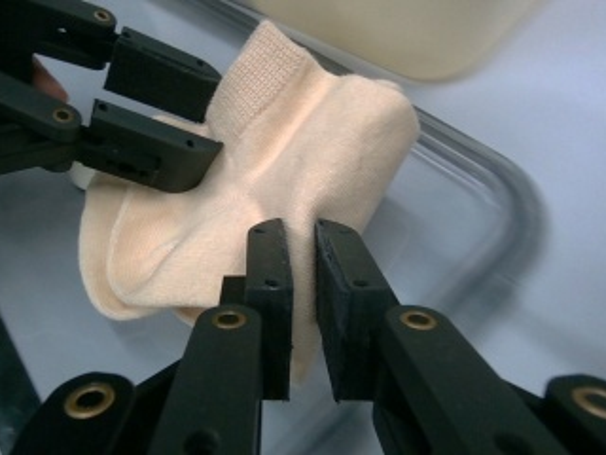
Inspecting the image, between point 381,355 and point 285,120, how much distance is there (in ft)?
0.202

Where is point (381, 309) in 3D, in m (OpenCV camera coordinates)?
(0.013, 0.014, 0.070)

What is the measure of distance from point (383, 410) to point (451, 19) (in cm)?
13.1

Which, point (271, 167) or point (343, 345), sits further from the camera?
point (271, 167)

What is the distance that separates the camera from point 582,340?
120 millimetres

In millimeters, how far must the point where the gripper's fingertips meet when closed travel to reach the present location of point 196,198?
34

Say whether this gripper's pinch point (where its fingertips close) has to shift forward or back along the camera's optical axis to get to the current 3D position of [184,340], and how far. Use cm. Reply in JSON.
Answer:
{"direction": "forward", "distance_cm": 2.3}

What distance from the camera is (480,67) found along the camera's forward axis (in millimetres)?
173

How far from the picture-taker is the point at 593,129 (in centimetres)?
15.2

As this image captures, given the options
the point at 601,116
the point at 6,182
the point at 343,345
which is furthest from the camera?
the point at 6,182

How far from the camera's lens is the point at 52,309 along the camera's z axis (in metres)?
0.149

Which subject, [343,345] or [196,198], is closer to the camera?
[343,345]

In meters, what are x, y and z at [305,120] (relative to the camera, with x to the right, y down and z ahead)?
(0.000, -0.027, 0.103)

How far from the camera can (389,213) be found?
14.7cm

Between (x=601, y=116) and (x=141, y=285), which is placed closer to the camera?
(x=141, y=285)

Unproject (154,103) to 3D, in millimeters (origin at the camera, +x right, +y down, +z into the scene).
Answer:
(-56, -47, 150)

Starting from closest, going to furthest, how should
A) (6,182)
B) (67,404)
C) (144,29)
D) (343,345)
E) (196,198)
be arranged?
(67,404) < (343,345) < (196,198) < (6,182) < (144,29)

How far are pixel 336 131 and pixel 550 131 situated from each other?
0.327 ft

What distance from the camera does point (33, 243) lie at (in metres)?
0.166

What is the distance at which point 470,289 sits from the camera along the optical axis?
0.128 m

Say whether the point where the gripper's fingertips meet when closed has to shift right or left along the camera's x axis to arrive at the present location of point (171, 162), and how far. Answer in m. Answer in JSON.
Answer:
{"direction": "left", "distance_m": 0.034}

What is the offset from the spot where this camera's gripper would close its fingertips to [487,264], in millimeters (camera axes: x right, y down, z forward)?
(58, 5, 19)

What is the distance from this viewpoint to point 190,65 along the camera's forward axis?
0.143m

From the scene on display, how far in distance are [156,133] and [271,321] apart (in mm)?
61

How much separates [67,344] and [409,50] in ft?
0.550

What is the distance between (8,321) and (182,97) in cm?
11.0

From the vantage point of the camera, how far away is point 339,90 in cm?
10.1
